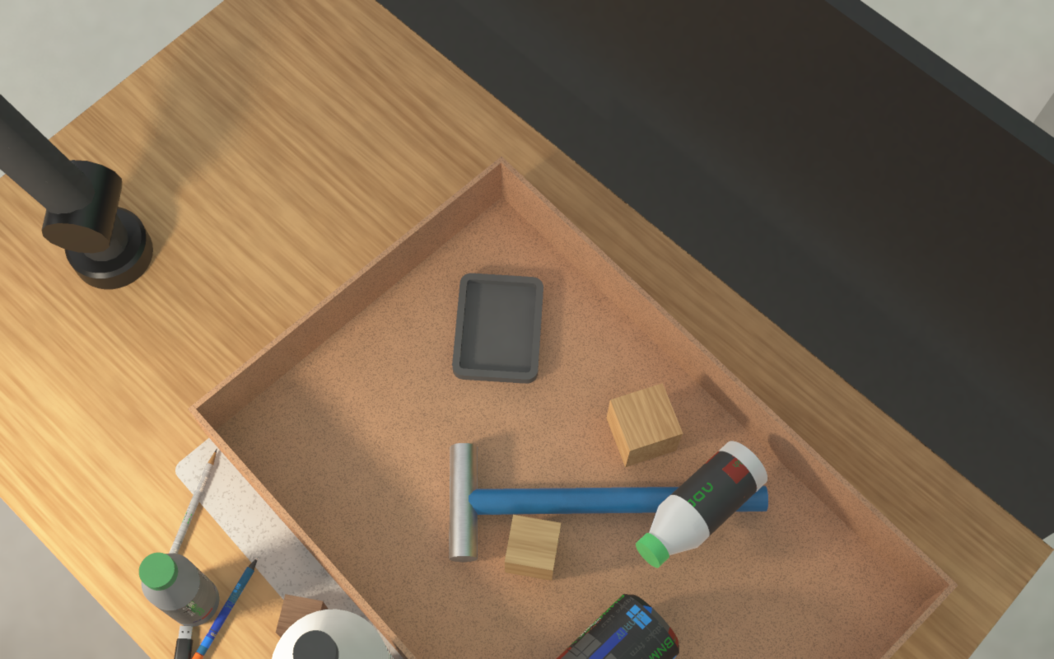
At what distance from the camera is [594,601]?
120.5 cm

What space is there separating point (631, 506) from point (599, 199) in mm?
347

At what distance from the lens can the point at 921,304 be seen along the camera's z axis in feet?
4.095

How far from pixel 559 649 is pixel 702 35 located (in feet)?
1.921

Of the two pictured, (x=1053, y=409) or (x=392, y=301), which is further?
(x=392, y=301)

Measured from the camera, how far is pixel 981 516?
1.245 m

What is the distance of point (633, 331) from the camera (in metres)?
1.312

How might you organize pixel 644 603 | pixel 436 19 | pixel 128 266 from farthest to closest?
pixel 436 19 > pixel 128 266 > pixel 644 603

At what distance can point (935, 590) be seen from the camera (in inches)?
46.27

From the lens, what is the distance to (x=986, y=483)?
141.0cm

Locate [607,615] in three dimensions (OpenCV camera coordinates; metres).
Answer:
(0.072, 0.256, 1.145)

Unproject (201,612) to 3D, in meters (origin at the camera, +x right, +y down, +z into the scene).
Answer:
(-0.297, 0.258, 1.167)

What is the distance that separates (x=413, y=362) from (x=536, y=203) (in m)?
0.205

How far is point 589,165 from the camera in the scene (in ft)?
5.141

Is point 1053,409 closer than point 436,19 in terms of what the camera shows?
Yes

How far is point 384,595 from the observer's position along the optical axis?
1.205m

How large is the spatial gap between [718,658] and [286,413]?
0.479 meters
